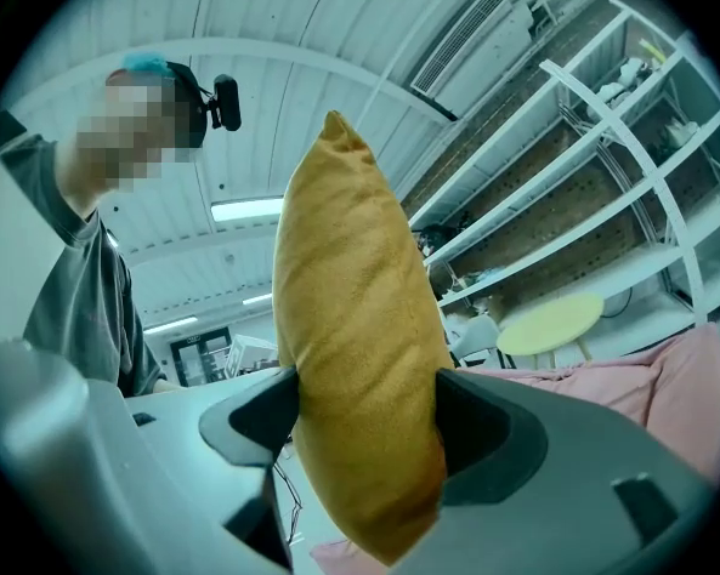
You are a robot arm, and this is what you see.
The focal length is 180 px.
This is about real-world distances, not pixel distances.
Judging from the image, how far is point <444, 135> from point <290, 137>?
1.63 metres

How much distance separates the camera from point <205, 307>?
3.30 metres

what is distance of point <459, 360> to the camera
1.39 metres

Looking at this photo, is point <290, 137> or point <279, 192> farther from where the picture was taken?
point <279, 192>

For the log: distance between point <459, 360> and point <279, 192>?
2.56 metres

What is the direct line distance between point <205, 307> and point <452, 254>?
4.62 metres

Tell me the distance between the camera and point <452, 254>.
1.82 metres

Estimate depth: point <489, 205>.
1.55 metres

